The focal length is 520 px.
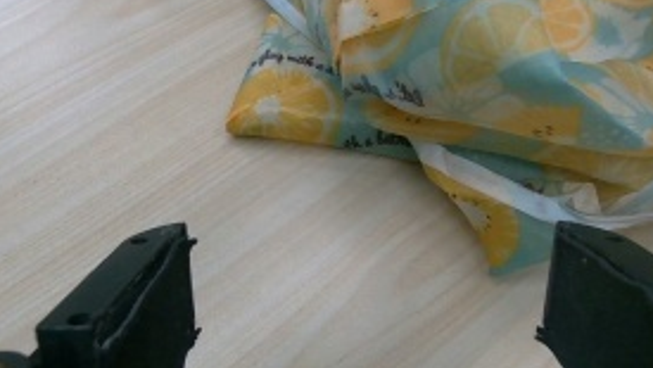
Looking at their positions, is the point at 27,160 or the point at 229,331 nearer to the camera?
the point at 229,331

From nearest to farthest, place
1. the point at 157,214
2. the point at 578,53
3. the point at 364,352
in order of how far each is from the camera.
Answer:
the point at 364,352, the point at 157,214, the point at 578,53

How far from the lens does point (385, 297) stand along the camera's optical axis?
164 mm

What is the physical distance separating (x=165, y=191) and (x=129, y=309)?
118mm

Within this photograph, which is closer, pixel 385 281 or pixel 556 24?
pixel 385 281

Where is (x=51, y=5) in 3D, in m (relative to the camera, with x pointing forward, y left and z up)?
(0.239, 0.126, 0.081)

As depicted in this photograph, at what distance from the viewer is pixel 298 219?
7.04 inches

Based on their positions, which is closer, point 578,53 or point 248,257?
point 248,257

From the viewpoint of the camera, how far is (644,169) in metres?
0.154

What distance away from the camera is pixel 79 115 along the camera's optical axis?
0.670 feet

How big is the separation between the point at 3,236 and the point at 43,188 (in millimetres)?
21

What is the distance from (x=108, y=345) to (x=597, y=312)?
7.4 cm

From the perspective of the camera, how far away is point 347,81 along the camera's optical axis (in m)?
0.151

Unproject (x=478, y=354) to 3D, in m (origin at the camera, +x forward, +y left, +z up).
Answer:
(0.154, -0.047, -0.052)

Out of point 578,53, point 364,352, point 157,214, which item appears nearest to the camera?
point 364,352

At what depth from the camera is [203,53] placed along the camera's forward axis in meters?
0.222

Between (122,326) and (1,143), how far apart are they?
0.164 metres

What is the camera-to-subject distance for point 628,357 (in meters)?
0.075

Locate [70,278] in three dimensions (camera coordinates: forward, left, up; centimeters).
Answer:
(16.7, 8.5, -3.1)

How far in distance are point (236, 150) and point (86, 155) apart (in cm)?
5.6

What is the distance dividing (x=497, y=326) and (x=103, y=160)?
151mm

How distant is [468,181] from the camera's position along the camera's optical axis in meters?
0.157

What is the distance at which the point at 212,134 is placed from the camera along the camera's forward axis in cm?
19.9
